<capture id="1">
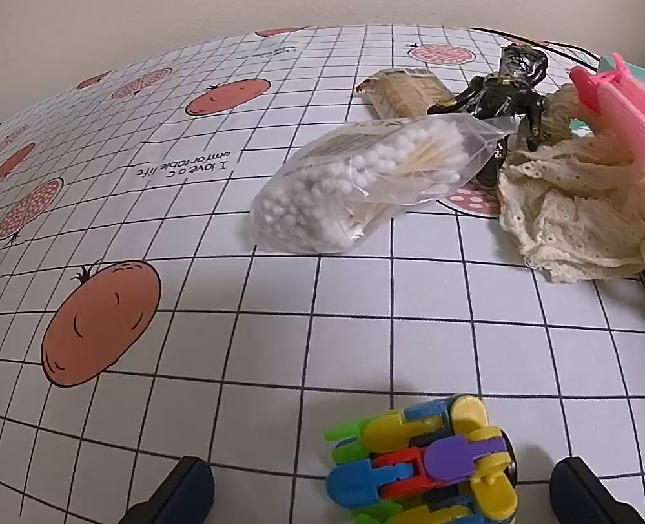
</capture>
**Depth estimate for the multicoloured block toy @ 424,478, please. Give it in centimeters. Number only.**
6.9

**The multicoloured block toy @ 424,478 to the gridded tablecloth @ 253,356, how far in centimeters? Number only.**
8.2

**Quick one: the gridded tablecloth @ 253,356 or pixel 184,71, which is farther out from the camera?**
pixel 184,71

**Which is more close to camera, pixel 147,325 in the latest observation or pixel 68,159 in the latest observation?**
pixel 147,325 in the latest observation

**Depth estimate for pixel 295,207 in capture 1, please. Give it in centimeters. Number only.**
14.2

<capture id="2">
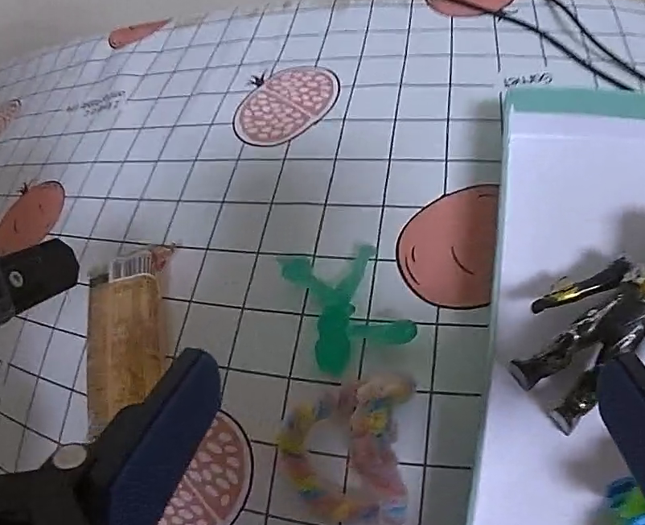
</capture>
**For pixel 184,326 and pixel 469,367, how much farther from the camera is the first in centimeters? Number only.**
4.3

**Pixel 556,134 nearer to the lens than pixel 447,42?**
yes

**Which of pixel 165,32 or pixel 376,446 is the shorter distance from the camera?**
pixel 376,446

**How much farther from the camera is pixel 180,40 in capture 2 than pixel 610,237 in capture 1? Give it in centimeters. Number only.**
24.2

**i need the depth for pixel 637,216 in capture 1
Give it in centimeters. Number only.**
12.1

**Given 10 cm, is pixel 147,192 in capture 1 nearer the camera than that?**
no

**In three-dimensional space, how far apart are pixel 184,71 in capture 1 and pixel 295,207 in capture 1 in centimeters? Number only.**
34.6

